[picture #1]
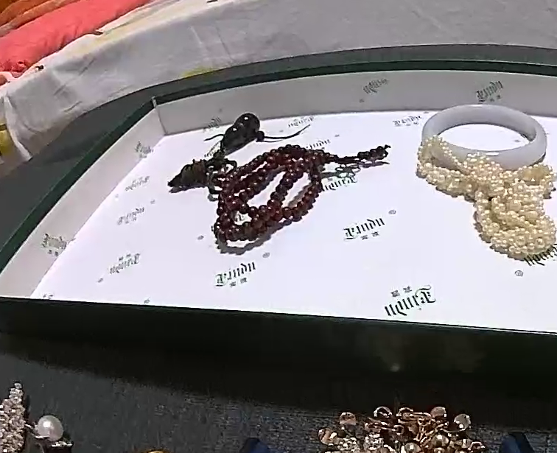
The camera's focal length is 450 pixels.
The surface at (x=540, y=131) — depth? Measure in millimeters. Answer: approximately 210 mm
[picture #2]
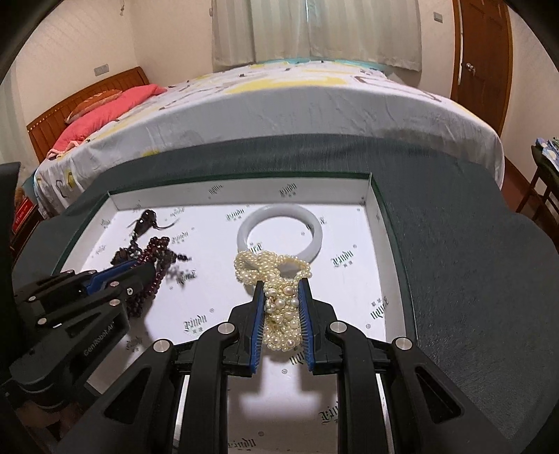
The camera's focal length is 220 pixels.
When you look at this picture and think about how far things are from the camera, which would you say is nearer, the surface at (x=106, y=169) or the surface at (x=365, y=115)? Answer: the surface at (x=365, y=115)
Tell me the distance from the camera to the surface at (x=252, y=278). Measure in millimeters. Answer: approximately 138 mm
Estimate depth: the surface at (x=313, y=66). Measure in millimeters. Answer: approximately 786 mm
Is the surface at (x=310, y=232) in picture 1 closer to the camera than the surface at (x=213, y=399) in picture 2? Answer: no
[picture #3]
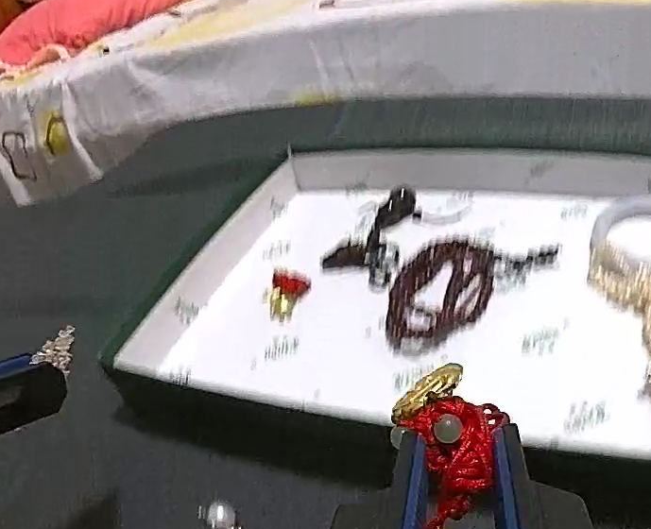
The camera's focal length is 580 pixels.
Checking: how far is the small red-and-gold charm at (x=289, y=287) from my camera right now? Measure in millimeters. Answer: approximately 312 mm
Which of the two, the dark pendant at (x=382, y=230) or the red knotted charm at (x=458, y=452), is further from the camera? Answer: the dark pendant
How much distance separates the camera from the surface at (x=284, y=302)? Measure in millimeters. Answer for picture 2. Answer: approximately 117 mm
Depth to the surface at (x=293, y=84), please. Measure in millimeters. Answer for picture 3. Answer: approximately 647 mm
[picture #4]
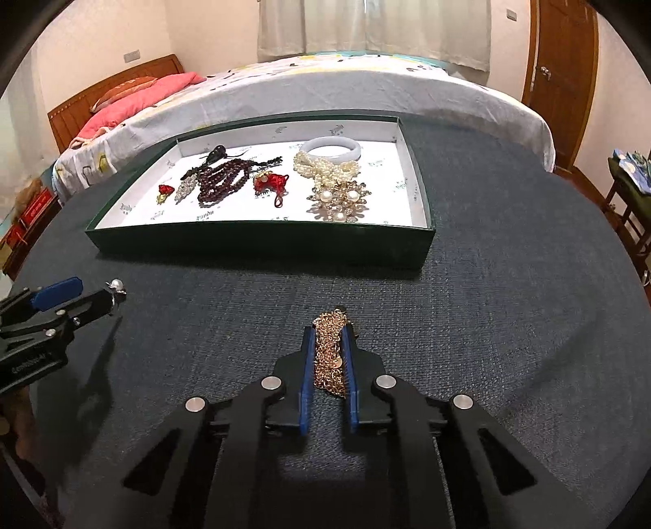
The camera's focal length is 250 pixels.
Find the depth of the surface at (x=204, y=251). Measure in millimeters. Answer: approximately 165 mm
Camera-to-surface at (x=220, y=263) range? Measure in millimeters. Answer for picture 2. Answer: approximately 164 mm
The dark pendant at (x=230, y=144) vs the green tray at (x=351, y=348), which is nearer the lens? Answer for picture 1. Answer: the green tray
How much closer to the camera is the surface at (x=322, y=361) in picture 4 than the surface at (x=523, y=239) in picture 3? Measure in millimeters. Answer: 187 mm
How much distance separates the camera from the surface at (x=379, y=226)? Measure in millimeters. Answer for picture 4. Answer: approximately 127 mm
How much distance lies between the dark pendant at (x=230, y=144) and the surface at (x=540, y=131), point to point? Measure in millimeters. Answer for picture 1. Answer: approximately 184 mm
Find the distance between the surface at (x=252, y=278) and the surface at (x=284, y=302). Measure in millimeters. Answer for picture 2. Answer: approximately 31 mm
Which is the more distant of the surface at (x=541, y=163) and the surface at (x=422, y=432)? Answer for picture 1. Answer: the surface at (x=541, y=163)
